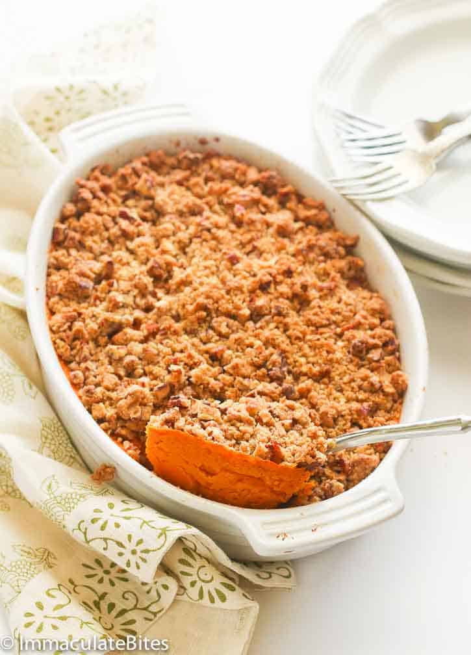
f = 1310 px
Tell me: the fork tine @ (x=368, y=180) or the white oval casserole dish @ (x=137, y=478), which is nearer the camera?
It looks like the white oval casserole dish is nearer.
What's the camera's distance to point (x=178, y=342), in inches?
Close to 33.4 in.
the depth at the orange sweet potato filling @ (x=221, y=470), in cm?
Roughly 77.7 cm.
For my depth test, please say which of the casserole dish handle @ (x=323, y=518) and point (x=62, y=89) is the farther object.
Point (x=62, y=89) lies farther out.
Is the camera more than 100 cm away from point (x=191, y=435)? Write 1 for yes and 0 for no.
0
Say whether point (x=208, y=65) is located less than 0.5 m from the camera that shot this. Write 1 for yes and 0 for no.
0
